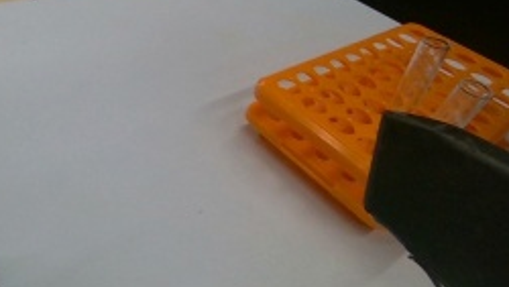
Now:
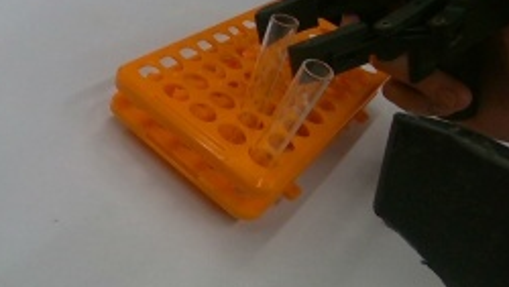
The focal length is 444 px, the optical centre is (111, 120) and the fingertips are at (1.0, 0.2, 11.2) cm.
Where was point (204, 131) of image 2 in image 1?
[343, 142]
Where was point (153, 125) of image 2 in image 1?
[289, 134]
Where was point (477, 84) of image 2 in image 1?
out of view
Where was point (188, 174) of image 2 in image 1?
[323, 182]
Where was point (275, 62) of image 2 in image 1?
[422, 81]
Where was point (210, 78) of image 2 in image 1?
[346, 94]
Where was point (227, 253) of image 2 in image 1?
[359, 260]
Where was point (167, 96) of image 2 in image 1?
[306, 108]
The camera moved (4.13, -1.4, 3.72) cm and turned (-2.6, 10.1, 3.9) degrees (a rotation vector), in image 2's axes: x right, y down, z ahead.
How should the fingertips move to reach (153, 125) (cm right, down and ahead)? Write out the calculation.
In image 1: (289, 134)
Lens distortion: small
Without the rotation = (289, 134) rotated by (2.6, -10.1, -3.9) degrees = (203, 105)
Disparity in x = 203 - 153 = 50 px
Pixels from centre = 203 - 111 = 92 px
Depth = (focal length × move right - pixels from centre × move ahead) / disparity = (444 × 4.13 - 92 × 3.72) / 50 = (1833.72 - 342.24) / 50 = 1491.48 / 50 = 29.8 cm
Right of the camera = (x - centre x) × depth / focal length = (153 - 111) × 29.8 / 444 = 2.8 cm
Down from the camera = (y - centre y) × depth / focal length = (125 - 120) × 29.8 / 444 = 0.3 cm
Offset = (right, down, depth) - fingertips = (2.8, 0.3, 29.8) - (1.0, 0.2, 11.2) = (1.8, 0.1, 18.6) cm
Is that point where the fingertips would close? no
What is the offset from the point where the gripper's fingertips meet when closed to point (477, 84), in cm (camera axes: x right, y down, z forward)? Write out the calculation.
In image 1: out of view, so can't triangulate
Estimated depth ≈ 26.6 cm
Right of the camera ≈ 22.2 cm
Down from the camera ≈ -2.2 cm
Offset = (right, down, depth) - fingertips = (22.2, -2.2, 26.6) - (1.0, 0.2, 11.2) = (21.2, -2.4, 15.4) cm
Is that point where the fingertips would close? no
